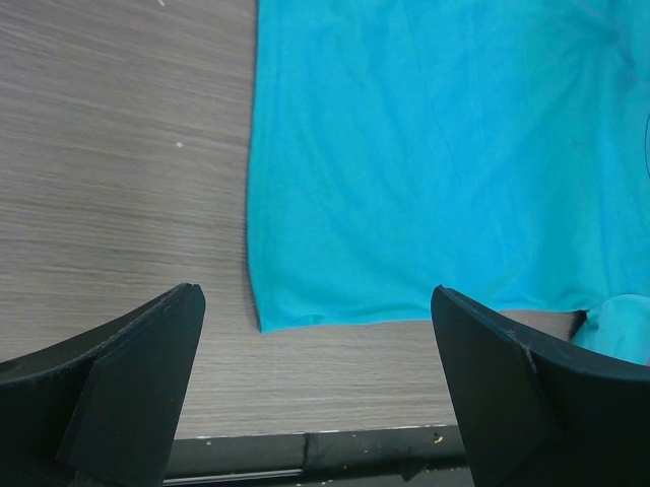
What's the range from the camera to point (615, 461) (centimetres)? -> 6.0 centimetres.
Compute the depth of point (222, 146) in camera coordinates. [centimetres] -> 29.9 centimetres.
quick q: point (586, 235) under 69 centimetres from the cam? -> Yes.
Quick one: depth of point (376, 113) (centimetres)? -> 34.4 centimetres.
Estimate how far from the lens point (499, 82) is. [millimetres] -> 392 millimetres.
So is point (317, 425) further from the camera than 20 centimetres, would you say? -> Yes.
